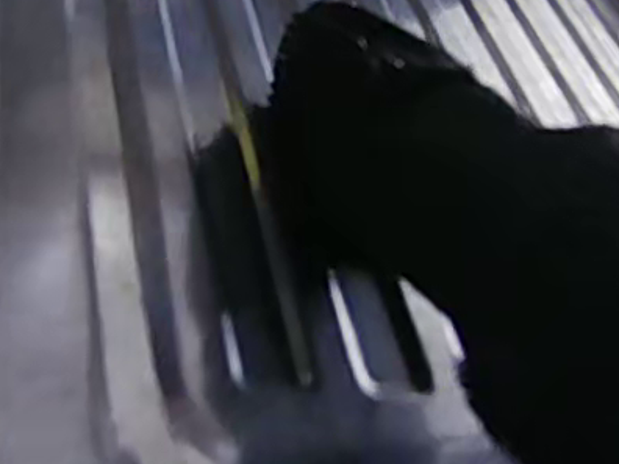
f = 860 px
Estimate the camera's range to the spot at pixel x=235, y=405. approx. 9.0cm
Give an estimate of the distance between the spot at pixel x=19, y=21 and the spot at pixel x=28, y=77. approx. 0.8cm
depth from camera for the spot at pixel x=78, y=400 approx. 7.6cm
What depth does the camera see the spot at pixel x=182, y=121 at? approx. 11.0cm
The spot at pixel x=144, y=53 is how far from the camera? approx. 11.4cm
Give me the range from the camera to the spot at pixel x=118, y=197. approx. 9.8cm
